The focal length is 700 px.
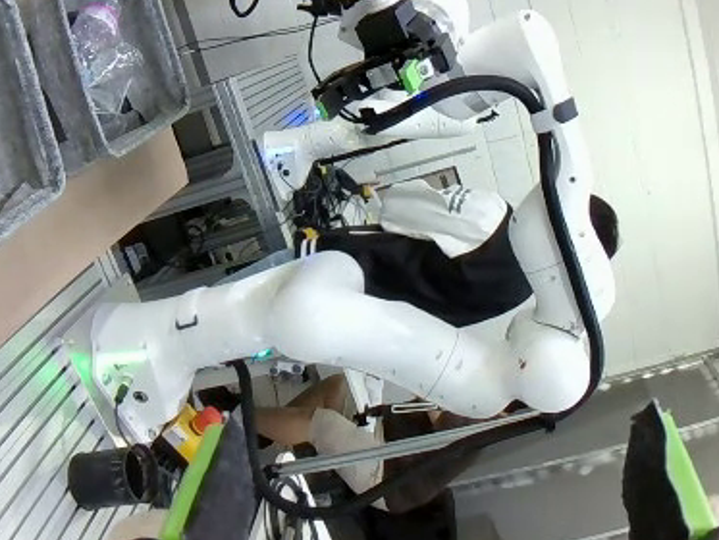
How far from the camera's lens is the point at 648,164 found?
3517mm

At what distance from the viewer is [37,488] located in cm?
79.3

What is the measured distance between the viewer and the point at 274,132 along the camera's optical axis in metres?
2.119

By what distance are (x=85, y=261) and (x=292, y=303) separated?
0.265m

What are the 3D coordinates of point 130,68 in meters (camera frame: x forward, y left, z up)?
(0.885, 0.313, 0.270)

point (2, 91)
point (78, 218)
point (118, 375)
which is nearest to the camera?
point (2, 91)

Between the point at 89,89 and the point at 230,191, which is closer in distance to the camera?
the point at 89,89

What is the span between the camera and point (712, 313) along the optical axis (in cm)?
380.0

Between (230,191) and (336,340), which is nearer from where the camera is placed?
(336,340)

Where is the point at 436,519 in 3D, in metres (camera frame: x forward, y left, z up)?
(3.064, -0.345, -1.150)

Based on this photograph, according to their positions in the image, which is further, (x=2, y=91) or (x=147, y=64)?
(x=147, y=64)

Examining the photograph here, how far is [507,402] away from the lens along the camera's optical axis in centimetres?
88.8

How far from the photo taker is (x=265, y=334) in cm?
94.0

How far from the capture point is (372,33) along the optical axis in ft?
2.295

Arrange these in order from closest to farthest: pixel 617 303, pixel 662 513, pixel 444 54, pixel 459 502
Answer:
pixel 662 513
pixel 444 54
pixel 459 502
pixel 617 303

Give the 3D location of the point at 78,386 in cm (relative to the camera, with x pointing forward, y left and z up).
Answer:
(93.4, 40.2, -16.7)

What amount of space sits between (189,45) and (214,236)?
0.855 metres

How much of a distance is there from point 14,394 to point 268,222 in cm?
130.8

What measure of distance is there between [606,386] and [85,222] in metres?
3.728

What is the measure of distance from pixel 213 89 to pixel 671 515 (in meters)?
1.991

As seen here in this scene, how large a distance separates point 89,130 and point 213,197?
1.451m

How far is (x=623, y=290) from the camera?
3.796 metres

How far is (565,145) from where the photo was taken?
2.579 feet
